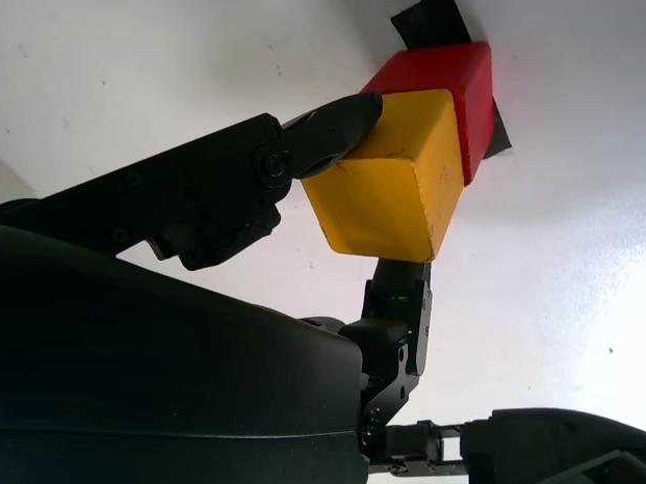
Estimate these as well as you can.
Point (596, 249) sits two hundred twenty-six millimetres from the camera.
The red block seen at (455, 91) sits one hundred fifty-three millimetres from the camera.
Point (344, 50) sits two hundred sixteen millimetres from the camera.
